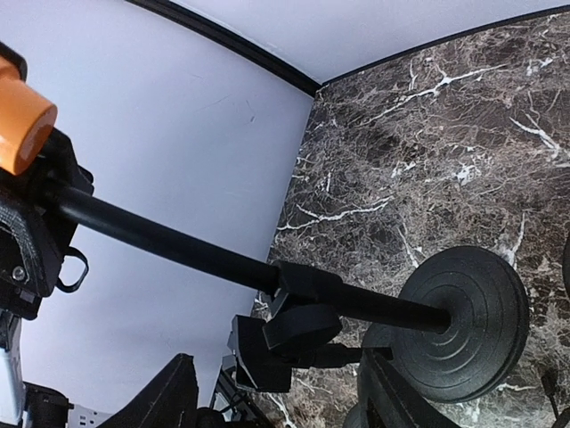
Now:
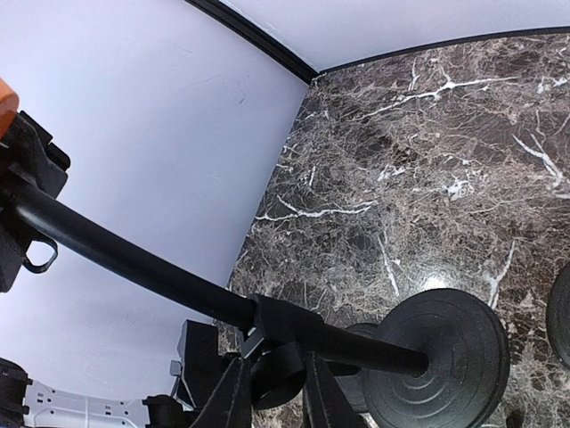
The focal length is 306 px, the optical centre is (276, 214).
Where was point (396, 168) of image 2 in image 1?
[407, 164]
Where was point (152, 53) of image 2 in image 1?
[163, 80]
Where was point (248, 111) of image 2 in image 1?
[260, 128]
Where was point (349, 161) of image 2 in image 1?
[362, 163]
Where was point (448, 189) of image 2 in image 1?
[457, 175]
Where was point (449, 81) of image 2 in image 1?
[445, 77]
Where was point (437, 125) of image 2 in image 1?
[440, 118]
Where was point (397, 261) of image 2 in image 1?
[419, 248]
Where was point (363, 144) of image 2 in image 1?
[373, 145]
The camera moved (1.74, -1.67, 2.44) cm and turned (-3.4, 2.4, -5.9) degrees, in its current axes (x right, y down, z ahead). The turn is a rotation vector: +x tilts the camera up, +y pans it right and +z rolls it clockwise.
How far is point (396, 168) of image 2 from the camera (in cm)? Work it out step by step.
Same point in image 1: (407, 164)
Lens distortion: too large to triangulate
Depth ≈ 38.9 cm
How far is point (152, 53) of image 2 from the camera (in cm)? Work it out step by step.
Same point in image 1: (163, 80)
Lens distortion: too large to triangulate
Depth ≈ 50.8 cm
